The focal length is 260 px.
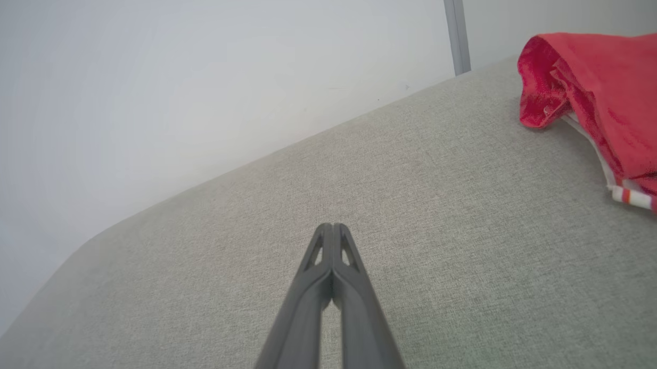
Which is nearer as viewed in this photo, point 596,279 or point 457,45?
point 596,279

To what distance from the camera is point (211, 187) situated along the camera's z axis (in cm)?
44.9

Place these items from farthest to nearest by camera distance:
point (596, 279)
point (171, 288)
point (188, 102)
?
point (188, 102), point (171, 288), point (596, 279)

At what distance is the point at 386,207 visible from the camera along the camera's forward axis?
230 millimetres

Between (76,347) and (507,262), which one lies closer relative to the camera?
(507,262)

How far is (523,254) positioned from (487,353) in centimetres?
6.3

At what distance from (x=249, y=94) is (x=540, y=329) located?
0.58 meters

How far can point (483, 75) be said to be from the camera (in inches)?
13.87

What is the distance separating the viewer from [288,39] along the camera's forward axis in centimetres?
51.6

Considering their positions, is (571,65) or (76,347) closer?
(571,65)

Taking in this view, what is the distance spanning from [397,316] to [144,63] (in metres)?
0.64

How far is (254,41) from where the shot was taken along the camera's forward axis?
514mm

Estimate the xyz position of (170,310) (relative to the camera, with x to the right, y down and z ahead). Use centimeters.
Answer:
(-15.5, 12.4, 25.3)

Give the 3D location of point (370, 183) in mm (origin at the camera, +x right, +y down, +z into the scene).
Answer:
(42, 0, 261)

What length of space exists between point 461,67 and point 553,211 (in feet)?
1.70

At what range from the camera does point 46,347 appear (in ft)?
1.05

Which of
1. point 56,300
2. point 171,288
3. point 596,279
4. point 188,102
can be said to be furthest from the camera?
point 188,102

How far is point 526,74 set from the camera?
22.2 cm

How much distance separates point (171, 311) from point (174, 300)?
0.01 meters

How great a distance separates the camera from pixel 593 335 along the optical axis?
117 mm

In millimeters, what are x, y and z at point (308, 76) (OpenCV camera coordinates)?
(-43, -228, 556)

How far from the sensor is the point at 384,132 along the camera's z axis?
33.1cm

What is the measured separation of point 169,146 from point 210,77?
0.20m
